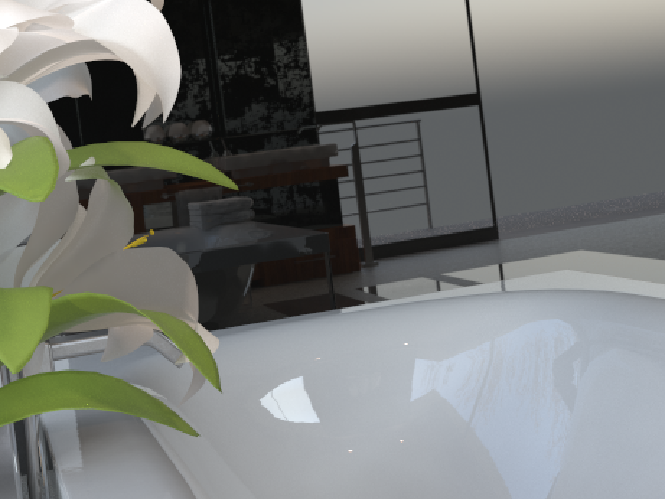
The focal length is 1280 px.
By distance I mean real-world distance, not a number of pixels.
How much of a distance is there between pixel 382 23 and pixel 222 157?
71 centimetres

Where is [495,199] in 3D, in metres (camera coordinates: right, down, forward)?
(0.57, -0.17, 4.42)

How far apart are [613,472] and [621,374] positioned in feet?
0.65

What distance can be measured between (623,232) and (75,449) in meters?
2.99

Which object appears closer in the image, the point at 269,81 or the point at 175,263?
the point at 175,263

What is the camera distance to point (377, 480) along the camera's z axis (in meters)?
2.81

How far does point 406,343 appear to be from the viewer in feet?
9.55

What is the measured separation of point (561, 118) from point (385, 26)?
721 millimetres

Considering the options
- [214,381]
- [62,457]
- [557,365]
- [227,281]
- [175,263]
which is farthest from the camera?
[227,281]

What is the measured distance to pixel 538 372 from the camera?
9.17ft

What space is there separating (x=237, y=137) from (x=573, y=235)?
4.10 feet

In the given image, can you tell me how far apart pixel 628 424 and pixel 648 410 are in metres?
0.07

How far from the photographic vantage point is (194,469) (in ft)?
8.33

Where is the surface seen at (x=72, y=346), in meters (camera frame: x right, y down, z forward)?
(-0.39, 0.14, 1.97)

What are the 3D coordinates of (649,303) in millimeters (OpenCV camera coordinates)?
(639, 110, 2554)

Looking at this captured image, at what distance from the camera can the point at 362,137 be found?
4.28 metres

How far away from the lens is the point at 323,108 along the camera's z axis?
424 centimetres

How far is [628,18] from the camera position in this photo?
452cm

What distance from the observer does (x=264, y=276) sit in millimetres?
4220

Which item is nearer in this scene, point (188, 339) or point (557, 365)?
point (188, 339)

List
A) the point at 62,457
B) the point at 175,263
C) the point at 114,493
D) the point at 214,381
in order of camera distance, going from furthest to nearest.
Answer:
the point at 62,457, the point at 114,493, the point at 175,263, the point at 214,381

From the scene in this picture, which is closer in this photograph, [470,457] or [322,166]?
[470,457]

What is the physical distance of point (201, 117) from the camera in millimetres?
4137
